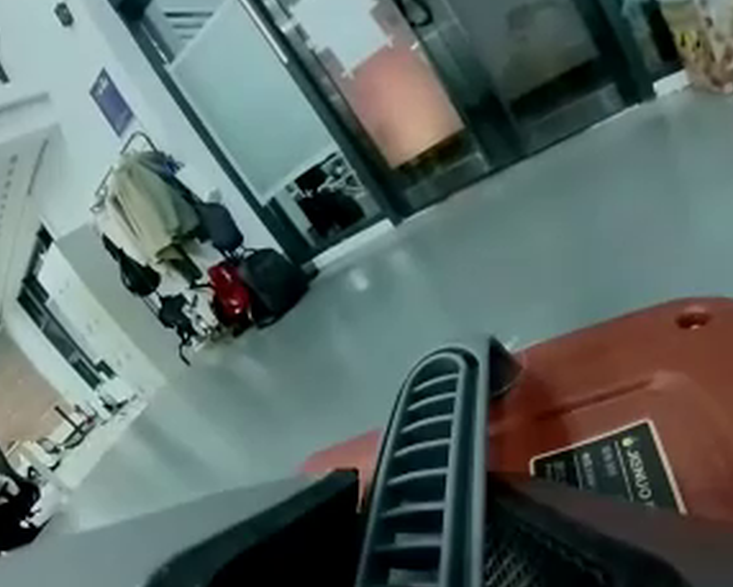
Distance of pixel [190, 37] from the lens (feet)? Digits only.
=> 7.9
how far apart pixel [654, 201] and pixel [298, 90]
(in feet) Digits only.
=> 7.3
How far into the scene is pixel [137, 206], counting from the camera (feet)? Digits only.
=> 7.6
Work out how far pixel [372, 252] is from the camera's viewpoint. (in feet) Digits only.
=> 7.9
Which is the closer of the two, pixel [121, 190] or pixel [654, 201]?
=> pixel [654, 201]
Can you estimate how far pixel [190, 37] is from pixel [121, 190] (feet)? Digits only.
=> 4.0
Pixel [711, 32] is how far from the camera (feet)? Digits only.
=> 3.4
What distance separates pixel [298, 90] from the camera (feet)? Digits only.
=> 7.8
